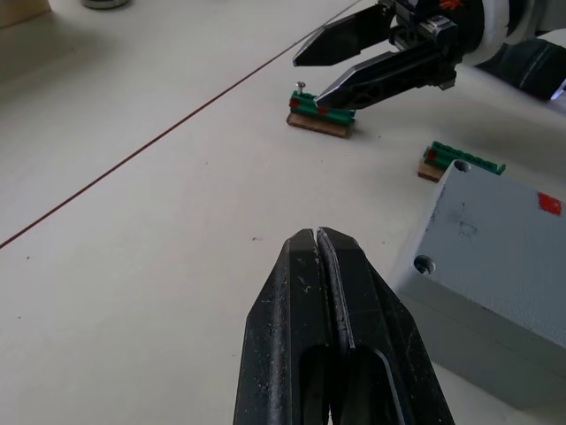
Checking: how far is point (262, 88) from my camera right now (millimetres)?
283 mm.
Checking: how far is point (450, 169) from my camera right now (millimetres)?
165 mm.
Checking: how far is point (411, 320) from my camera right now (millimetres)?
68 mm.
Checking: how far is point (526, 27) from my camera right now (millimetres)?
201 mm.
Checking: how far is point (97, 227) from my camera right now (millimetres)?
191 mm.
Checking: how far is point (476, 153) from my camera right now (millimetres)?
256 mm.
